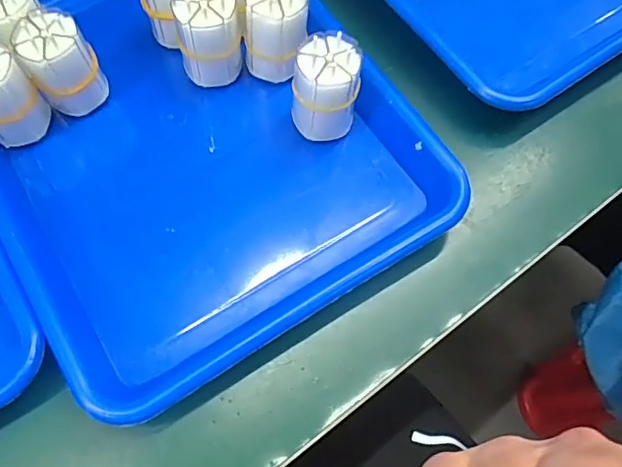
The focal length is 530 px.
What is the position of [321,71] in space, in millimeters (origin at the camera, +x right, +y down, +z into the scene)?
(5, -91, 301)

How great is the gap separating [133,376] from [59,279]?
7.2 centimetres

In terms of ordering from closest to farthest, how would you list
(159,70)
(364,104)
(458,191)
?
(458,191) → (364,104) → (159,70)

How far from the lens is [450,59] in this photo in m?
0.35

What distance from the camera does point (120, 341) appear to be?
29.3 centimetres

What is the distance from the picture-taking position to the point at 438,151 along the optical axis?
1.063 ft

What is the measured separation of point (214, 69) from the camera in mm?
352

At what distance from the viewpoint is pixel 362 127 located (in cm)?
35.8

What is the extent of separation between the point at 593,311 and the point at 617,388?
9.4cm

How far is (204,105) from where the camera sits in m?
0.38

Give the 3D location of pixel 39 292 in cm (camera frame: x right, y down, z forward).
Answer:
(-14.8, 3.2, 28.3)

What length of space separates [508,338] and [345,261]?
0.78 meters

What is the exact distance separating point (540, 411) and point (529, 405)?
2.3cm

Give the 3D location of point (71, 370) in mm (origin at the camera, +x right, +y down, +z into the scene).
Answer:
(-123, 70, 267)

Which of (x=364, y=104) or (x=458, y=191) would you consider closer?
(x=458, y=191)

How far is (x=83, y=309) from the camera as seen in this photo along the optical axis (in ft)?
0.97

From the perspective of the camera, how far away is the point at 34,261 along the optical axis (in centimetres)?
29.2

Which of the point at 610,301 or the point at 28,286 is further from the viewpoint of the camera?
the point at 610,301

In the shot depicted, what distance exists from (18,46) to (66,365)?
0.18 meters

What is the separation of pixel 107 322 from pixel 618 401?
2.064ft

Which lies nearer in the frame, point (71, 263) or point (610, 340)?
point (71, 263)

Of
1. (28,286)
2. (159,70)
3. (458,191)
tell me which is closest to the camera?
(28,286)

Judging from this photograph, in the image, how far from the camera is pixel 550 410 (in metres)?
0.96
